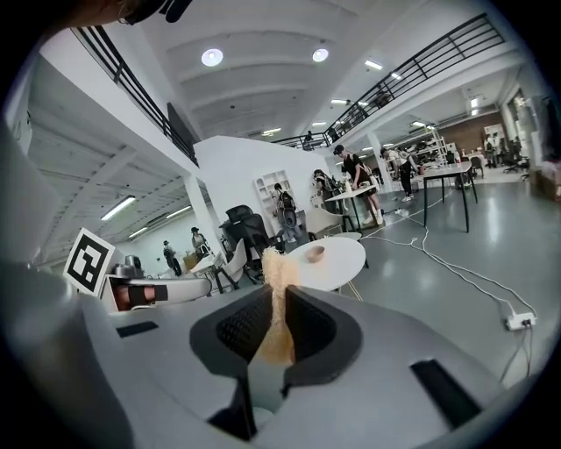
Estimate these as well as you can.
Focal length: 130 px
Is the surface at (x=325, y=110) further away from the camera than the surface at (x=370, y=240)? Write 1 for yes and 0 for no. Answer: 1
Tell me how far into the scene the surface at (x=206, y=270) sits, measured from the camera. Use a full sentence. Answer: In camera coordinates, the surface at (x=206, y=270) has a depth of 6.8 feet.
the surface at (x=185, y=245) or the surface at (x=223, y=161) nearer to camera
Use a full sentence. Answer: For the surface at (x=185, y=245) versus the surface at (x=223, y=161), closer to the camera is the surface at (x=223, y=161).
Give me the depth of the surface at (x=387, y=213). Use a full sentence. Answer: The range from the camera to the surface at (x=387, y=213) is 7.9 feet.
